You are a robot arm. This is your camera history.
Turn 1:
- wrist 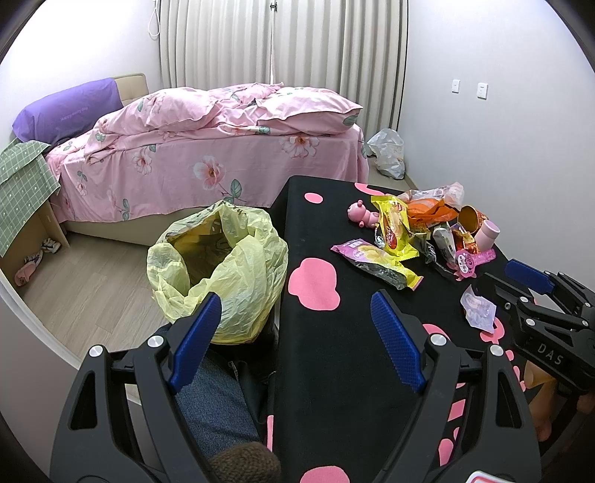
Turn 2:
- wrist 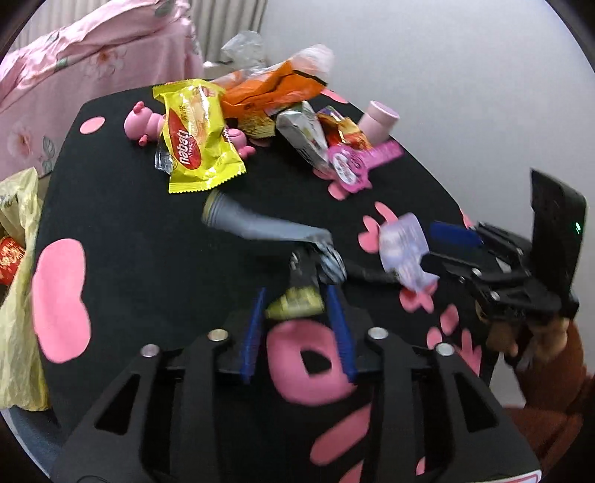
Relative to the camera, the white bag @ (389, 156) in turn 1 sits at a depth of 181.4 centimetres.
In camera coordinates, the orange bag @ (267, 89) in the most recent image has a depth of 18.1 centimetres.
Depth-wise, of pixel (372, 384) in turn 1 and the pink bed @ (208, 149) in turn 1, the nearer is pixel (372, 384) in turn 1.
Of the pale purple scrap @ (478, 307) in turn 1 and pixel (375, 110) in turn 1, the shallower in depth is the pale purple scrap @ (478, 307) in turn 1.
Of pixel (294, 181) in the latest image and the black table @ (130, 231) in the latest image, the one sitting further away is pixel (294, 181) in the latest image.
